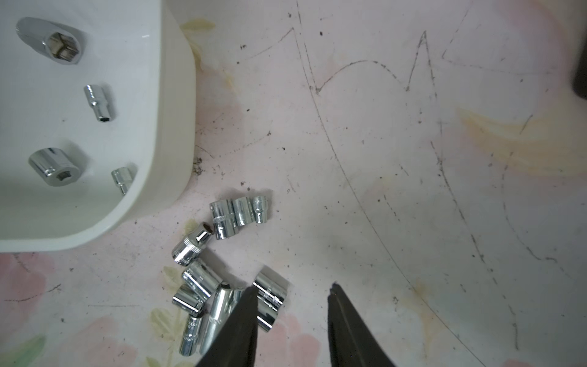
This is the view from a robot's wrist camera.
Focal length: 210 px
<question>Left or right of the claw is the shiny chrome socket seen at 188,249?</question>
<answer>left</answer>
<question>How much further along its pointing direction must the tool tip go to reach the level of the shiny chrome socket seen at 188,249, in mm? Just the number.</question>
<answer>47</answer>
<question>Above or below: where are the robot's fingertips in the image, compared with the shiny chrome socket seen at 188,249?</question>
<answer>below</answer>
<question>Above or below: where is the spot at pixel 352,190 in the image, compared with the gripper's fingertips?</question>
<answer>above</answer>
